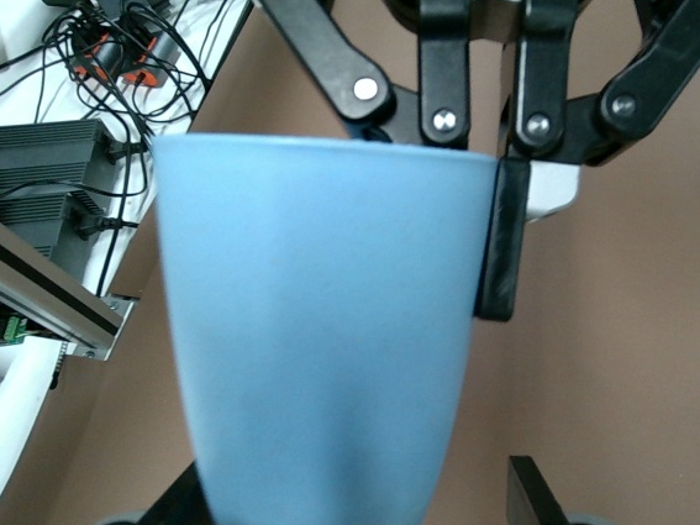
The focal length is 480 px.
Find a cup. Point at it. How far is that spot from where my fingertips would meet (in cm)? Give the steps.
Where the fingertips would meet: pixel (368, 464), depth ≈ 16.4 cm
Cup: pixel (322, 260), depth ≈ 9.3 cm
Ahead = object depth − fingertip depth = 9.3 − 16.4 = -7.1 cm
Right of the fingertips ≈ -0.4 cm
Down from the fingertips ≈ -6.7 cm
Distance = √(ahead² + right² + down²) = √((-7.1)² + (-0.4)² + (-6.7)²) = 9.8 cm
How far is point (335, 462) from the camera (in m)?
0.110
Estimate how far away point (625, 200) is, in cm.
58.4
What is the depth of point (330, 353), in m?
0.101
